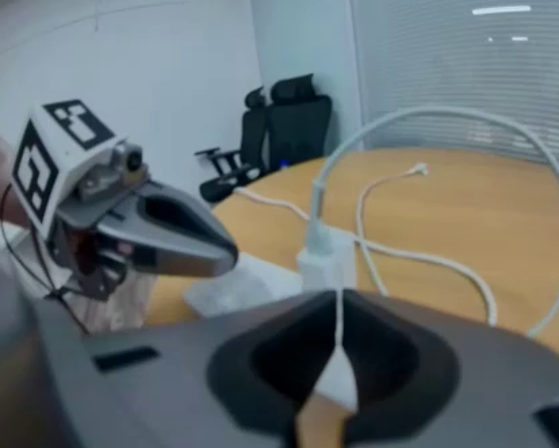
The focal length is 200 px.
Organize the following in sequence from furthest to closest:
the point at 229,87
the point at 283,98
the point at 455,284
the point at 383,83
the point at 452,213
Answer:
1. the point at 229,87
2. the point at 283,98
3. the point at 383,83
4. the point at 452,213
5. the point at 455,284

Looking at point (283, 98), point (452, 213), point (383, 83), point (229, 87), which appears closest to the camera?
point (452, 213)

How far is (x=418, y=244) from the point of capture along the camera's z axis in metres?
0.23

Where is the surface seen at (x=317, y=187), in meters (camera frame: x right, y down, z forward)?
(0.023, -0.022, 0.122)

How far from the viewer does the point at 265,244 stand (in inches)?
12.56

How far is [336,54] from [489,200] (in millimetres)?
1058

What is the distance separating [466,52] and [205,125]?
1.93m

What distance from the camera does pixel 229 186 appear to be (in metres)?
1.60

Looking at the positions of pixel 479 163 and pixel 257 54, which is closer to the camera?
pixel 479 163

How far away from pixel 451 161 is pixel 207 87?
6.337 feet

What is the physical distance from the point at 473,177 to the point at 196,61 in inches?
82.23

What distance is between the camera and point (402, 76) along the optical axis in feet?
1.97

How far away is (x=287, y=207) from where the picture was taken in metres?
0.41

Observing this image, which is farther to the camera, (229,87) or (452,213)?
(229,87)

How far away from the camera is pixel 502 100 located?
321 mm

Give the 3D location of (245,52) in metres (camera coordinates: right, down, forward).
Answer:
(-0.413, -1.550, 1.546)

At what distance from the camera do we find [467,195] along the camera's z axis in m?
0.28

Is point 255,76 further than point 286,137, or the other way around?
point 255,76

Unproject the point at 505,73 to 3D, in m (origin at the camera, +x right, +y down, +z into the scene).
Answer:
(0.678, -0.463, 0.269)

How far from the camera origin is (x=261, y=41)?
1.34 meters

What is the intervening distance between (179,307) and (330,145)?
1222mm

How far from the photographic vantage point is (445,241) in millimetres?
214

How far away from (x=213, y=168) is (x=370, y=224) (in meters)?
1.90
